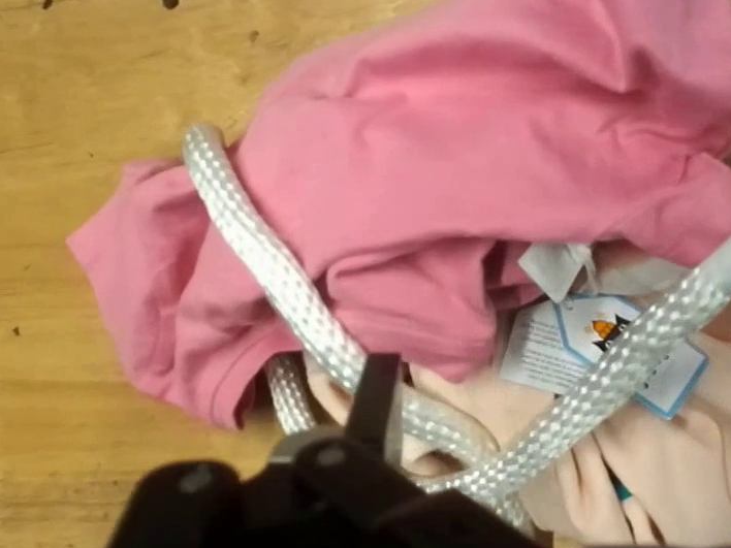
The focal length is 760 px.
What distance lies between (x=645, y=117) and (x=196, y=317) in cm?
17.8

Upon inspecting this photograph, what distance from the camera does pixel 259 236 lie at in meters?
0.244

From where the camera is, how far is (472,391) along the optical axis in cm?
24.9

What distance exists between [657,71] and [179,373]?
225 millimetres

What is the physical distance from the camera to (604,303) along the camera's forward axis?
0.238 meters

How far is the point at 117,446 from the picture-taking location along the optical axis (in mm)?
379

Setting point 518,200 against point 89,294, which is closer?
point 518,200

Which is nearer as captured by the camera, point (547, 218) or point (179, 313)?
point (547, 218)

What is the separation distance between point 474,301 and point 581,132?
0.191 feet

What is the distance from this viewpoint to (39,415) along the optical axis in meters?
0.396

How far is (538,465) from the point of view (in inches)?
9.01

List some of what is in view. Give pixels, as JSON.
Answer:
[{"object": "white braided rope", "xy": [585, 394]}]

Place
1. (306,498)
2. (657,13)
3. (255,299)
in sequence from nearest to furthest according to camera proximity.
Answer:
(306,498) < (657,13) < (255,299)

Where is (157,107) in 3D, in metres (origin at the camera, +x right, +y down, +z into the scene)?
(-0.098, -0.079, 0.378)

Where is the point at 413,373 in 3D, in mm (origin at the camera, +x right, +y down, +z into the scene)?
(16, 33, 254)

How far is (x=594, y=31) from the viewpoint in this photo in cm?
20.1

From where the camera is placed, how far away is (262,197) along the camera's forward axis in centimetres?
25.5

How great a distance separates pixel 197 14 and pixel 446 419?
234mm
